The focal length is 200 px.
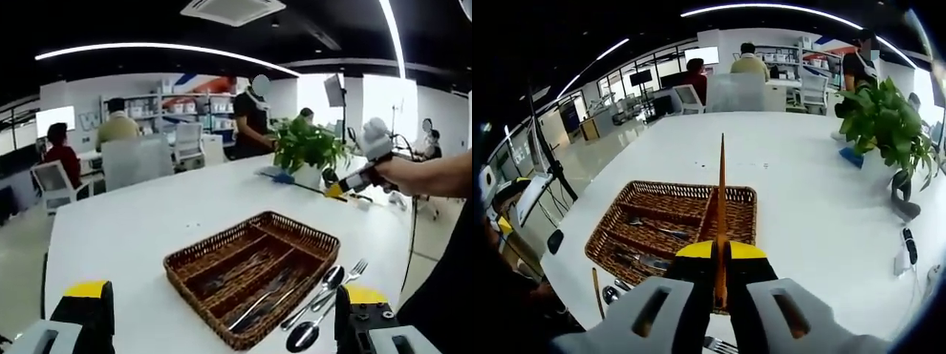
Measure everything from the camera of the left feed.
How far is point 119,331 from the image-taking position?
9.03 inches

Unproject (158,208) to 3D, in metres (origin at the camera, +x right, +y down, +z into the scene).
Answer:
(-0.293, 0.117, 0.713)

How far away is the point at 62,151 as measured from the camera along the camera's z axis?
4.185 feet

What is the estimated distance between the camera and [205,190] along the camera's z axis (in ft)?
2.958

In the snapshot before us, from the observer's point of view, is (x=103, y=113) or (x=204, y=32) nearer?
(x=204, y=32)

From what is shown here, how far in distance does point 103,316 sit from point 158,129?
5.059m

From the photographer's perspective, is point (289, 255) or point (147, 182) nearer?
point (289, 255)

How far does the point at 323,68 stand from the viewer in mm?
4762

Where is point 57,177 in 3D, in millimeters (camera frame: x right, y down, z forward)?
(-1515, -27, 1204)

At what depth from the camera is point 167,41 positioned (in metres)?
3.095

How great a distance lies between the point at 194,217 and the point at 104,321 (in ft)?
2.006

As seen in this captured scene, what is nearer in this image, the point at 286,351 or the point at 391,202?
the point at 286,351

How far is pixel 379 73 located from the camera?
11.829 feet

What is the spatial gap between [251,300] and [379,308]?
1.067ft

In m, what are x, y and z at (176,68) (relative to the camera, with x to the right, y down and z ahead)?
(-1.485, -2.804, 4.441)

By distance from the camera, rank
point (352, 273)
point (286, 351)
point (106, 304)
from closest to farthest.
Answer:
point (106, 304), point (286, 351), point (352, 273)

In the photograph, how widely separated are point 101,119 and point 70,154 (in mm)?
3255

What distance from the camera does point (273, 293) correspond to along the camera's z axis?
34.5 centimetres

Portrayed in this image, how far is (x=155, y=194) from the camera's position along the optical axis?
860 mm

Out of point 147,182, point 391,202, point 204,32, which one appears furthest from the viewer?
point 204,32

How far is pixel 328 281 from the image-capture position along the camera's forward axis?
0.357m

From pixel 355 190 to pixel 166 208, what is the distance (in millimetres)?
624

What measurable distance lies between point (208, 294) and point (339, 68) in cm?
598.9
